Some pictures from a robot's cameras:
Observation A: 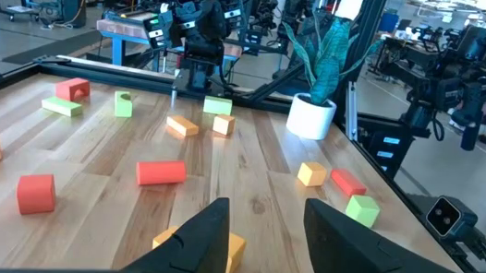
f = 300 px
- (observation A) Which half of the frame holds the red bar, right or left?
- left
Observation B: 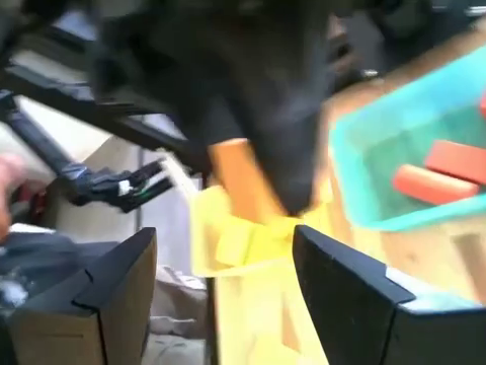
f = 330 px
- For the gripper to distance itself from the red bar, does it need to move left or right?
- left
